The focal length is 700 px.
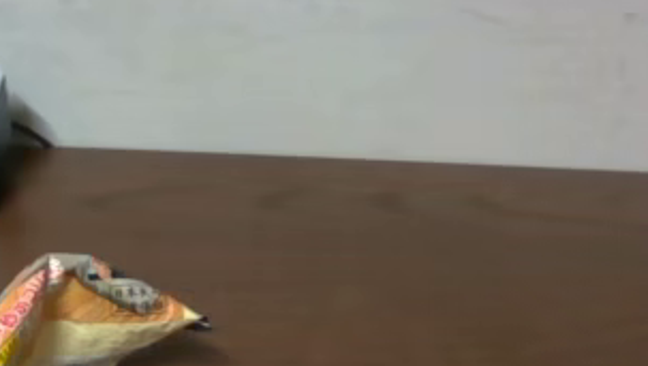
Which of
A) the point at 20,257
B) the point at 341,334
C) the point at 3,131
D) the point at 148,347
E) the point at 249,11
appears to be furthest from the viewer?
the point at 249,11

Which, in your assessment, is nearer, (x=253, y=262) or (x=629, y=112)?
(x=253, y=262)

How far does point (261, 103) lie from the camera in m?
0.598

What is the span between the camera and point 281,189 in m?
0.557

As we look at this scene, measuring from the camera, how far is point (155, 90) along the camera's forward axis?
1.922ft

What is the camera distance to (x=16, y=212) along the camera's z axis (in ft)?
1.595

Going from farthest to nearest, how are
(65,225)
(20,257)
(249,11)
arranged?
(249,11)
(65,225)
(20,257)

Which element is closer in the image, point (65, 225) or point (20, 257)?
point (20, 257)

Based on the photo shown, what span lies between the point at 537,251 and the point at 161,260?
25.9 cm

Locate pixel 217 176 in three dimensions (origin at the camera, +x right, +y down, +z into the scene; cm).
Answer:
(-8.9, -0.5, 56.8)

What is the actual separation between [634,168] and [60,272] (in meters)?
0.526

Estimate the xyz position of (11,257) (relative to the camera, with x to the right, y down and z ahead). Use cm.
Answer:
(-20.6, 4.8, 43.2)

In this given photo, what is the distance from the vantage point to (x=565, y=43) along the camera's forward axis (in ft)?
1.961

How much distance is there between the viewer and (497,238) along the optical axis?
513mm

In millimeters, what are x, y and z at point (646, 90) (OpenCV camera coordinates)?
(259, -72, 619)

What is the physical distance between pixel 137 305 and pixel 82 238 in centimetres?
17.8

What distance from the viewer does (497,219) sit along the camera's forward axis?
54.2 cm

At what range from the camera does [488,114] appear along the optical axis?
0.617 m

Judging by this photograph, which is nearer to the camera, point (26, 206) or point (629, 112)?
point (26, 206)

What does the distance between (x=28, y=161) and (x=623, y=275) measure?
45.9 cm

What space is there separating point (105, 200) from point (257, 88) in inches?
6.34

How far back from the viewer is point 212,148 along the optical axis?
61.1cm

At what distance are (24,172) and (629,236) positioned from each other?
1.532 feet
